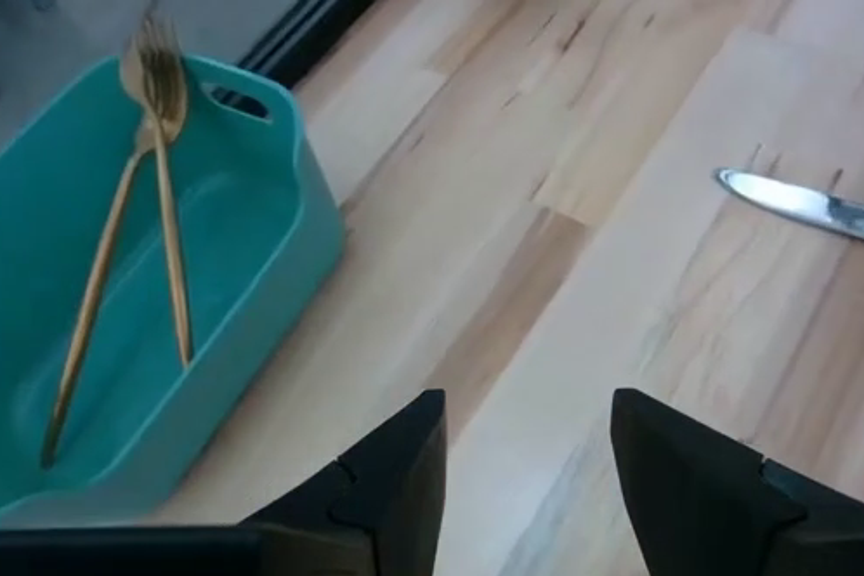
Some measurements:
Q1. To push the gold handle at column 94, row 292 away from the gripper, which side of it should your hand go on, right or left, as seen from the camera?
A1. Right.

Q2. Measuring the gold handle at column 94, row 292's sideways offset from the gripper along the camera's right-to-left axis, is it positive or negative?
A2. Positive.

